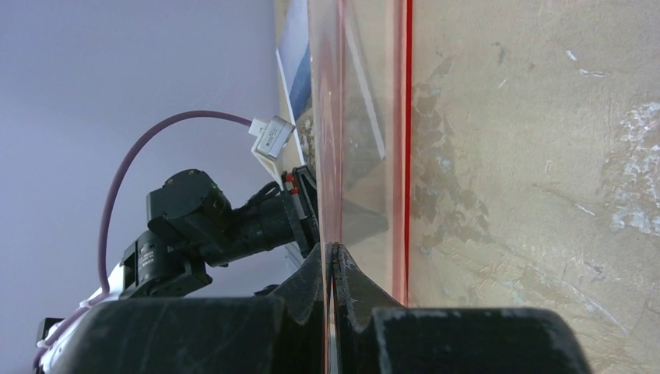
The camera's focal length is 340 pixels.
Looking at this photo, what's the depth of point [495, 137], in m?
0.273m
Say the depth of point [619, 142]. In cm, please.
19.5cm
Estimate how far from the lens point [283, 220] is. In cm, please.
36.5cm
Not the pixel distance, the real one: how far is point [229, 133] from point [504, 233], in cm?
66.8cm
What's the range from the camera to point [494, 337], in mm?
31mm
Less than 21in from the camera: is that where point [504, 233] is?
Yep
